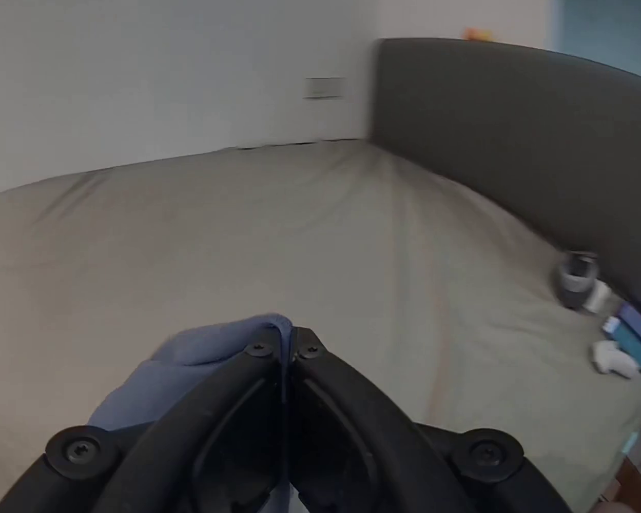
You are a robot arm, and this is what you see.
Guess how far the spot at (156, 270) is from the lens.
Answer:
about 21.6 inches
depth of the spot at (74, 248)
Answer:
about 21.9 inches
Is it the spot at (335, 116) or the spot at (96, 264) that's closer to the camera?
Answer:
the spot at (96, 264)
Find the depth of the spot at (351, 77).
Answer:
about 46.2 inches
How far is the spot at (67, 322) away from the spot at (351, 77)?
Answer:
about 54.4 inches
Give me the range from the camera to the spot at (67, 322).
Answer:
about 15.8 inches
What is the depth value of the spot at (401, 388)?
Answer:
about 15.6 inches
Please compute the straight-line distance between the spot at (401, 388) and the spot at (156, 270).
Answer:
about 19.9 inches
